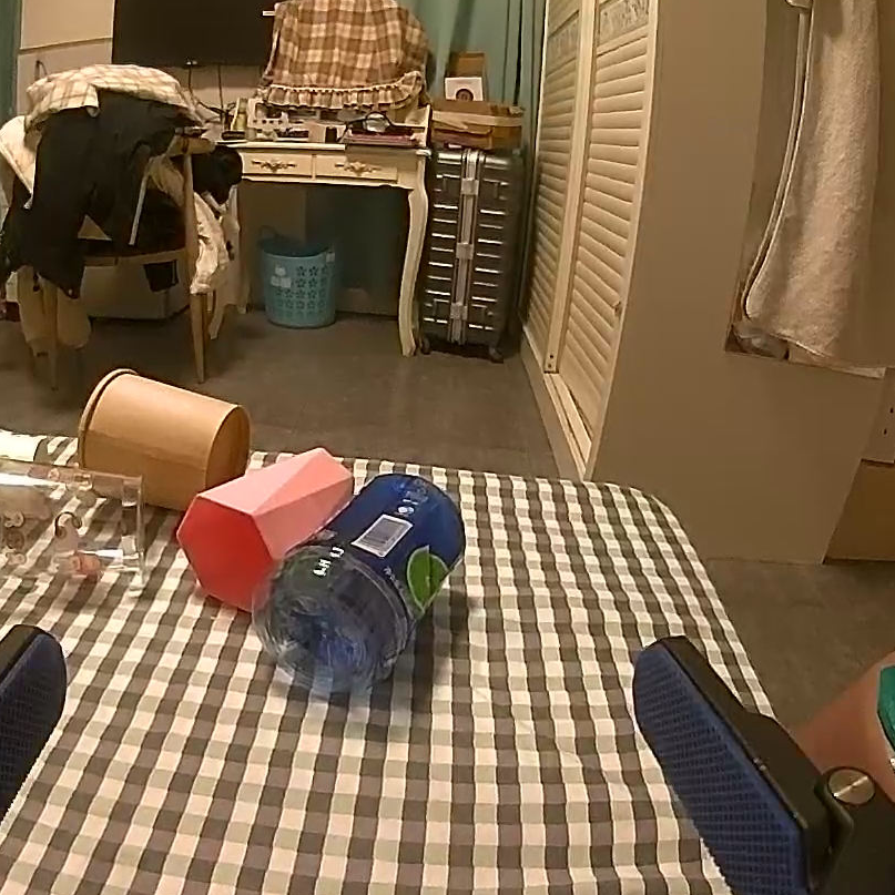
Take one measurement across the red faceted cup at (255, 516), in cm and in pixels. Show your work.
Real span ≈ 10.1 cm
Opposite edges: (200, 581), (315, 448)
Span in the image = √((315 − 200)² + (581 − 448)²) = 176 px
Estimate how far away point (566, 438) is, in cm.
153.5
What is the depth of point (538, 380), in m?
1.979
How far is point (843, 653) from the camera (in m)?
0.981
